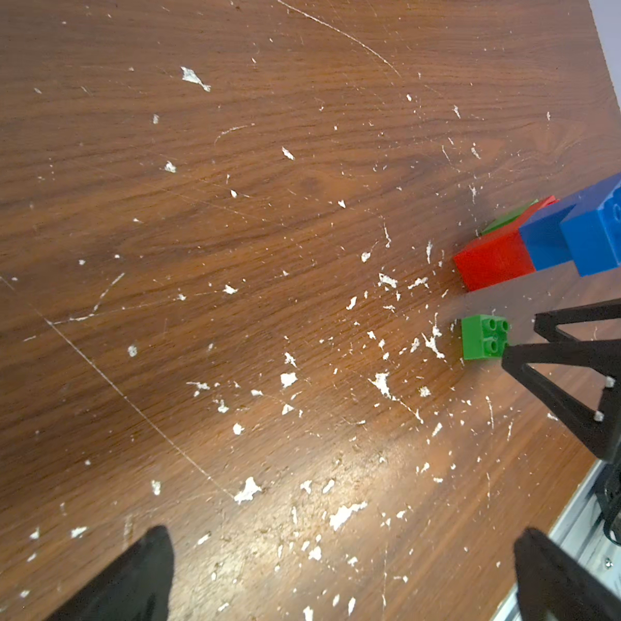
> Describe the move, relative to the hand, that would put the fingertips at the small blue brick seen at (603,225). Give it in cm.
13.9 cm to the right, 4.9 cm up and 12.3 cm forward to get there.
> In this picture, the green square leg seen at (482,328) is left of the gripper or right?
My answer: right.
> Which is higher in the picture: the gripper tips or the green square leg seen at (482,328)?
In the picture, the green square leg seen at (482,328) appears higher than the gripper tips.
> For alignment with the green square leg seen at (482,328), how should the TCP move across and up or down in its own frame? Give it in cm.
The in-plane displacement from the gripper axis to the green square leg seen at (482,328) amounts to 11.3 cm to the right and 3.9 cm down.
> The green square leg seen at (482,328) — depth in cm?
That's 27.4 cm.
